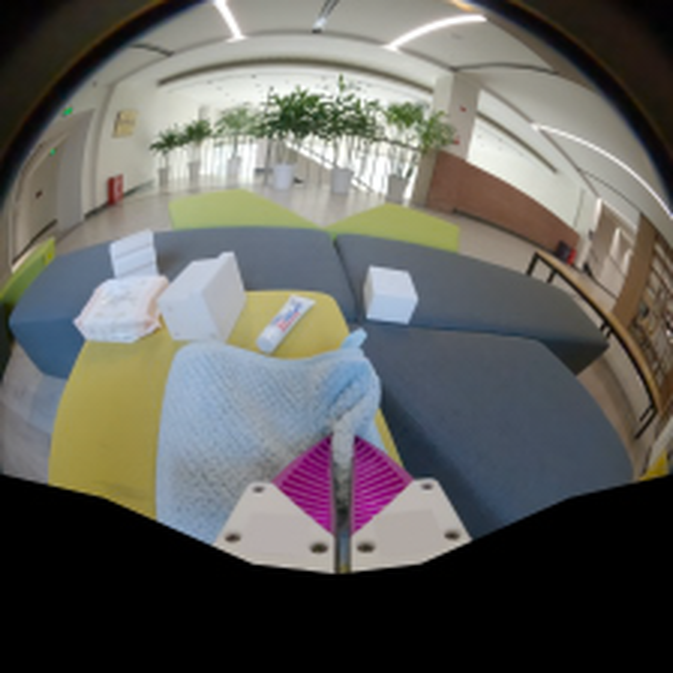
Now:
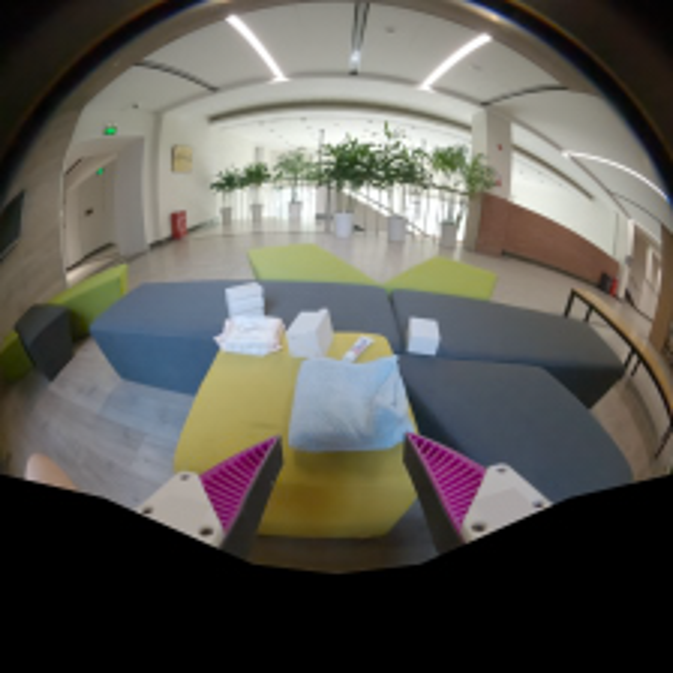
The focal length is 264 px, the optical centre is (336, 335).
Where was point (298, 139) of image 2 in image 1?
[246, 97]
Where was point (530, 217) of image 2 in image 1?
[487, 179]
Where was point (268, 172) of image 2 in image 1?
[210, 128]
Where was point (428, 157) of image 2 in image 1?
[382, 111]
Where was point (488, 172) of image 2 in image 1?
[446, 131]
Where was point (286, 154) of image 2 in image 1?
[230, 109]
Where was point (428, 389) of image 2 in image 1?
[407, 382]
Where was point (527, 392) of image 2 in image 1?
[534, 377]
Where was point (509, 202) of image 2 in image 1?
[466, 162]
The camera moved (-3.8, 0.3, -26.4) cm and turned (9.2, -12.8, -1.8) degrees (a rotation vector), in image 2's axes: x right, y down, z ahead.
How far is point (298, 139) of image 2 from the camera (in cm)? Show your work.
Same point in image 1: (246, 97)
Lens distortion: too large to triangulate
Estimated depth ~ 518.2 cm
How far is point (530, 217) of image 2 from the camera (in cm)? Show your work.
Same point in image 1: (487, 179)
Lens distortion: too large to triangulate
Estimated depth ~ 363.4 cm
